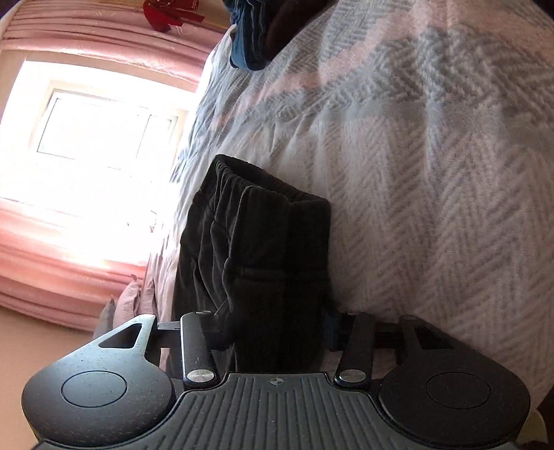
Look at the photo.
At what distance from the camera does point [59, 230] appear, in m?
It's 1.584 metres away.
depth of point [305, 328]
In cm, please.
That's 12.5 centimetres.
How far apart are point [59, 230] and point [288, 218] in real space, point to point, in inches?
It comes to 89.7 inches.
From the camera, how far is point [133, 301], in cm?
Point [133, 301] sits about 99.6 centimetres away.
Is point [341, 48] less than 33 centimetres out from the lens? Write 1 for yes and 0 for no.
1
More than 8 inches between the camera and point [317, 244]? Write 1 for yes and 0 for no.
0
